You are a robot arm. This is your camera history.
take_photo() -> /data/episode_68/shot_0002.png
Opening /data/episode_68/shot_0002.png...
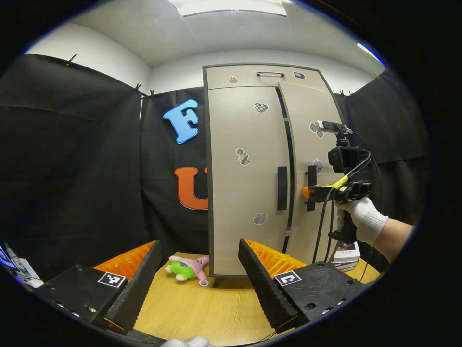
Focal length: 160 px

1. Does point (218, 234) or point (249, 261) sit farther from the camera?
Point (218, 234).
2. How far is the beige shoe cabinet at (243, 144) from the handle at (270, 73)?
35.9 centimetres.
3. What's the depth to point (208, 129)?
46.9 centimetres.
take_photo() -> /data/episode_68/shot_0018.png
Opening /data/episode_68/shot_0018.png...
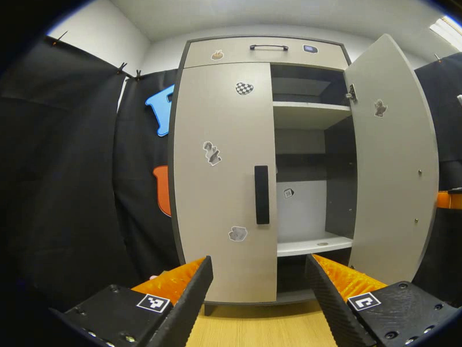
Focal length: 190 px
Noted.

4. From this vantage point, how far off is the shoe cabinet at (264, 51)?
41.9 centimetres.
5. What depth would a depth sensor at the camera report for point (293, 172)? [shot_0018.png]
68.4 centimetres.
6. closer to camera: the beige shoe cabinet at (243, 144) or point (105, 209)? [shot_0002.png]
The beige shoe cabinet at (243, 144).
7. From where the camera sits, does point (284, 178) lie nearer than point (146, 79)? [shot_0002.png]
Yes.
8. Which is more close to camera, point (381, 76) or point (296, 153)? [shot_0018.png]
Point (381, 76).
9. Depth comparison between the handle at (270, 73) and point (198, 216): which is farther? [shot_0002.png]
Point (198, 216).
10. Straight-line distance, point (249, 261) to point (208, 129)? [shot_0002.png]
44.2 centimetres.
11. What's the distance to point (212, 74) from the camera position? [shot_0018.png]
43.1 centimetres.
